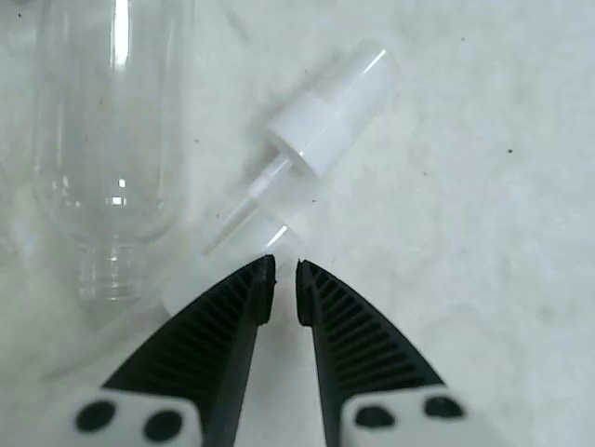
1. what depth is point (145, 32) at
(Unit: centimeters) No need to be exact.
15
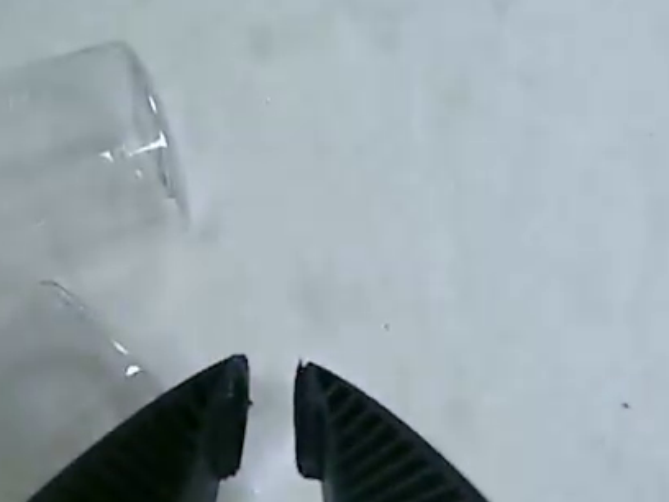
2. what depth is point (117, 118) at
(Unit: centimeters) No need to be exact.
19
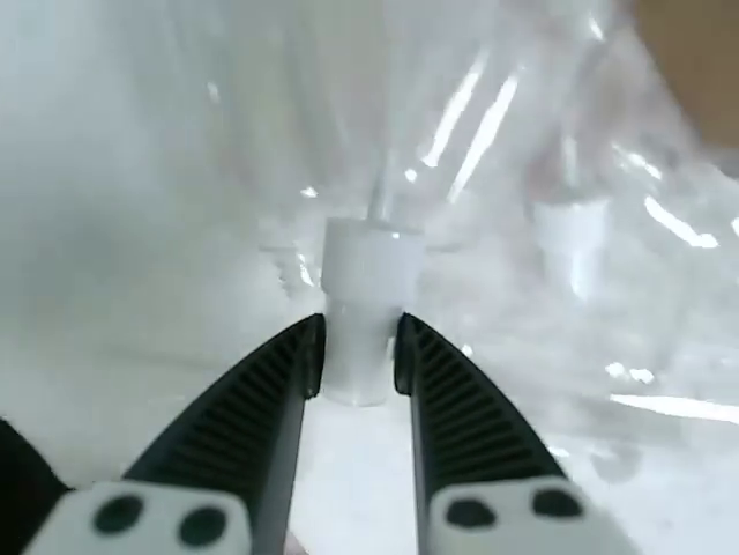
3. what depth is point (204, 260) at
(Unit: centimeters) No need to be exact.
18
